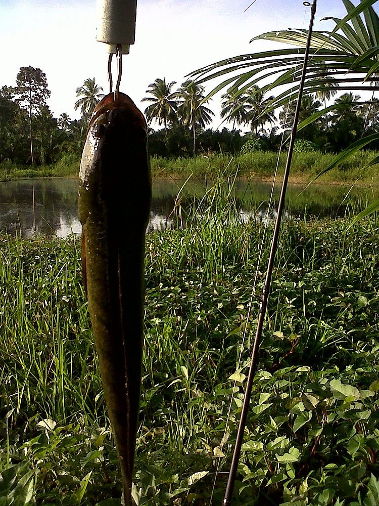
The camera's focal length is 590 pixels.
The distance from the camera to the broad green leaf @ [83, 487] minus the distance to the spot at [138, 155] comes out to 34.5 cm.
The spot at [88, 162] lies at roughly 76.2 cm from the camera.
Going straight from the broad green leaf @ [83, 487] to the spot at [107, 243] covers 57.2 cm.
The image puts the spot at [135, 195] at a depth of 76.6 cm.
